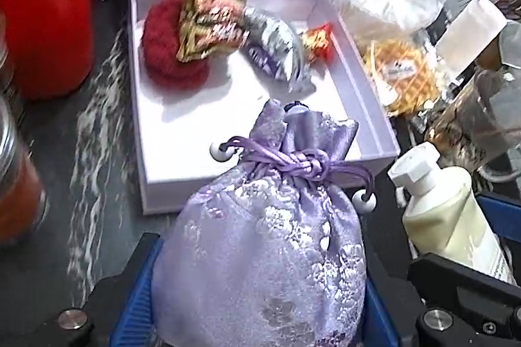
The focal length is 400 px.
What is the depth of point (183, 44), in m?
0.334
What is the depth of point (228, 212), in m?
0.092
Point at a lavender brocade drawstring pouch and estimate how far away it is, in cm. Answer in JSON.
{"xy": [261, 263], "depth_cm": 8.8}
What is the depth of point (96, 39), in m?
0.393
